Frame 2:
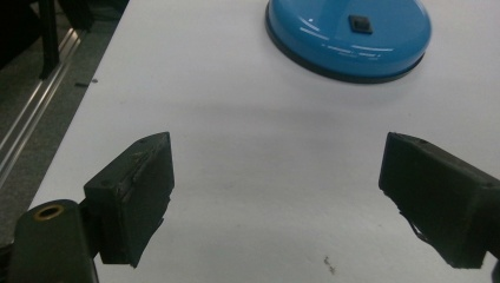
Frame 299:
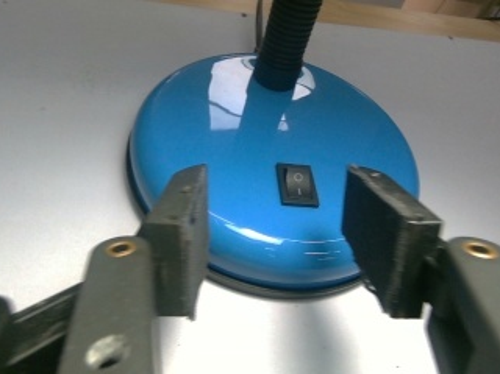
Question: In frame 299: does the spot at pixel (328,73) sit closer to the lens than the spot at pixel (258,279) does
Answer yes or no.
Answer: no

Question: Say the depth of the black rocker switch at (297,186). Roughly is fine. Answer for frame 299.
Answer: I'd say 138 millimeters.

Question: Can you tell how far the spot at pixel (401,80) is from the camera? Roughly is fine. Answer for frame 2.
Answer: I'd say 204 millimeters.

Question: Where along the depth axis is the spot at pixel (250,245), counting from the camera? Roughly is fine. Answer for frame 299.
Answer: 124 millimeters, roughly.

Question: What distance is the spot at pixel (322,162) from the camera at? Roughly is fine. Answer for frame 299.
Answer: The spot at pixel (322,162) sits about 151 millimeters away.

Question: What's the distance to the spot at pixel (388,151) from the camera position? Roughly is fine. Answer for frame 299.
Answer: Looks like 167 millimeters.

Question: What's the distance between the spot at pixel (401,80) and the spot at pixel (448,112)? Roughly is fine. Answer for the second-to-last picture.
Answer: approx 41 millimeters

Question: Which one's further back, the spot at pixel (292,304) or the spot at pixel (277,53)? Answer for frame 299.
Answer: The spot at pixel (277,53).

